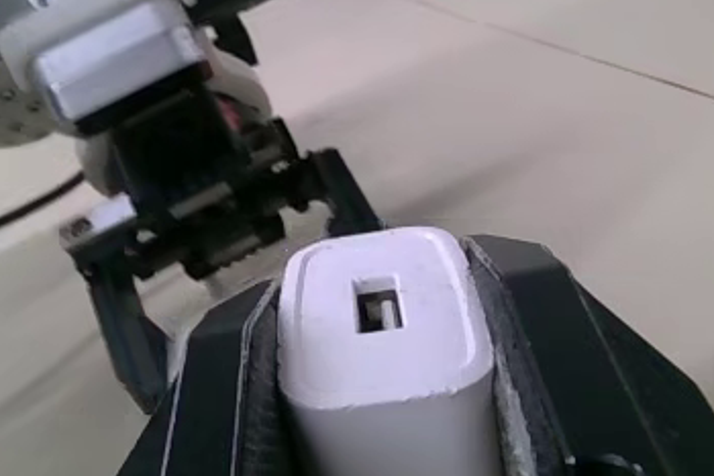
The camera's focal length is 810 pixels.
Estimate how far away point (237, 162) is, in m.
0.235
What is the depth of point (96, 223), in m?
0.230
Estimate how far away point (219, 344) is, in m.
0.078
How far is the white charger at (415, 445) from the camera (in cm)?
8.0
